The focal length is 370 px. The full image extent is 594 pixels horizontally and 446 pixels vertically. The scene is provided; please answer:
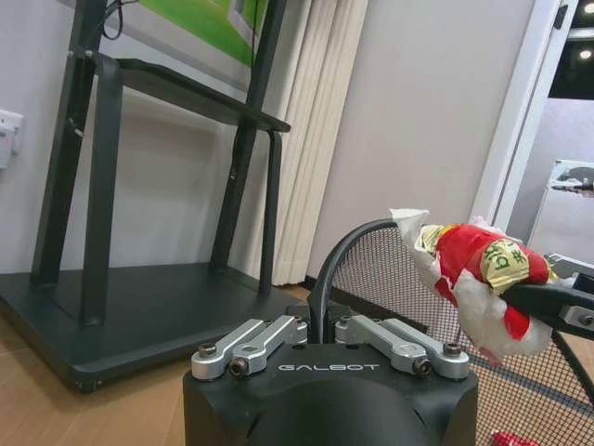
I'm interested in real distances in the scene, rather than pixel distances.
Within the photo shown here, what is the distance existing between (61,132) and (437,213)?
113.7 cm

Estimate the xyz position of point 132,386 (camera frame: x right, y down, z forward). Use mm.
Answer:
(-304, 293, 667)

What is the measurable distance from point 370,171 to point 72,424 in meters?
1.209

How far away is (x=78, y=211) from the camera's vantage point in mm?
922

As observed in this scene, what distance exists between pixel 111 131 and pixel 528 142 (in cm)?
122.0

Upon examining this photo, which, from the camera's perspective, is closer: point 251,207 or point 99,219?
point 99,219

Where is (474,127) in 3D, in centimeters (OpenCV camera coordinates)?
(60.2, -34.0, 123.4)

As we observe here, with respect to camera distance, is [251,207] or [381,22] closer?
[251,207]

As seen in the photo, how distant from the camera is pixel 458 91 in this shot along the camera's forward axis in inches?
49.71

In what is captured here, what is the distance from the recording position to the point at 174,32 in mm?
988

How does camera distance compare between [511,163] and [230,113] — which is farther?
[511,163]

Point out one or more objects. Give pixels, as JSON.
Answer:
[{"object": "black wire-mesh basket", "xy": [390, 278]}]

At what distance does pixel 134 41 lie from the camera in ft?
3.007

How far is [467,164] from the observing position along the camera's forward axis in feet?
4.088

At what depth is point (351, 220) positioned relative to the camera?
1481 millimetres

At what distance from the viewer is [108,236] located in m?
0.681

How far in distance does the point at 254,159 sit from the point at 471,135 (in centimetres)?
74.5

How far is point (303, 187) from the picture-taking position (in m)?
1.401
